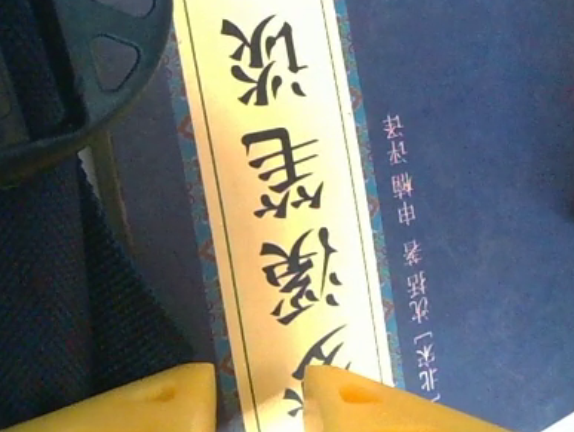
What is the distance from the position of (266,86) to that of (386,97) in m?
0.03

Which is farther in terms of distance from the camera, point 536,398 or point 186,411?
point 536,398

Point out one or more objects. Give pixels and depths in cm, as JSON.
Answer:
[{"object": "yellow label", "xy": [278, 189], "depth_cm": 10.1}]

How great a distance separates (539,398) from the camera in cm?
14.3

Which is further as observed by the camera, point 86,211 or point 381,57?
point 381,57

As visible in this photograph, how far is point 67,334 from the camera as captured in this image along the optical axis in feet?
0.26

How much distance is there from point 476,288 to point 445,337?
1.3 centimetres

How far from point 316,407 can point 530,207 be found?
80 millimetres

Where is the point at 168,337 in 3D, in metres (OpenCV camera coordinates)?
(-0.017, 0.018, 0.086)

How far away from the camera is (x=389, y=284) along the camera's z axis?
0.12m

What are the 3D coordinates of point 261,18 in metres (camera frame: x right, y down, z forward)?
(-0.004, -0.033, 0.096)

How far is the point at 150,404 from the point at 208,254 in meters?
0.03

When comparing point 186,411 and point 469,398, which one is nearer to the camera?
point 186,411

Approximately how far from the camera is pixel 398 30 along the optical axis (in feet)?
0.37

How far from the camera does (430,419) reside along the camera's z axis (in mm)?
75

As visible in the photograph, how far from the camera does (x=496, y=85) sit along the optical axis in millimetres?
127

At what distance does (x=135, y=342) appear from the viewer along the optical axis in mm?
84

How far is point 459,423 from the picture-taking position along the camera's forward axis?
0.07 metres
